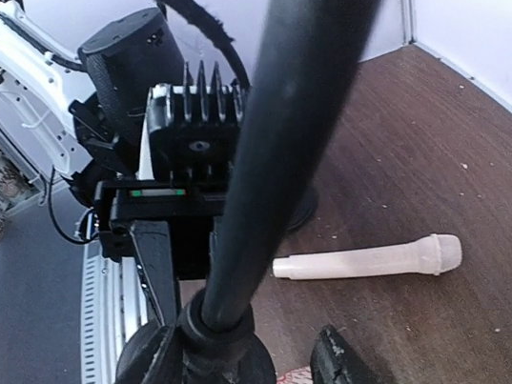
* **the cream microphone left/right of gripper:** right
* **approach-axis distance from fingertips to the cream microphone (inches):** 7
